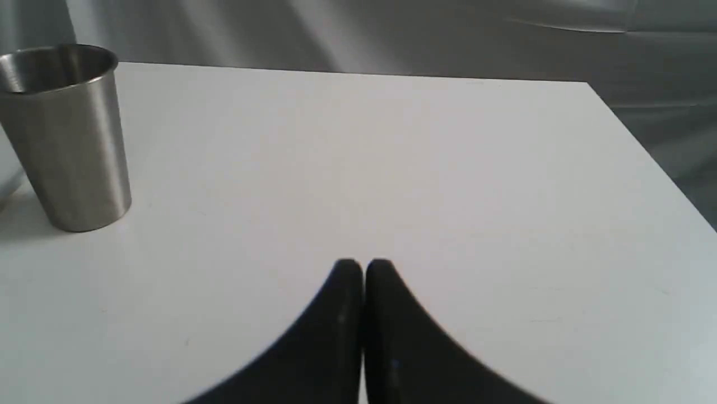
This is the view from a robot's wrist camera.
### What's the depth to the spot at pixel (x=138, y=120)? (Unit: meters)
Around 0.535 m.

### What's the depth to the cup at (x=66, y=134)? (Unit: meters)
Around 0.344 m.

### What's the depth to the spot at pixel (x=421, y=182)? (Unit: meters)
Around 0.483 m.

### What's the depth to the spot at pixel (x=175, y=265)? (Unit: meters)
Around 0.362 m.

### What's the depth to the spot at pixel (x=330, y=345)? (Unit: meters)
Around 0.080 m.

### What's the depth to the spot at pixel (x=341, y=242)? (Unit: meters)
Around 0.398 m.

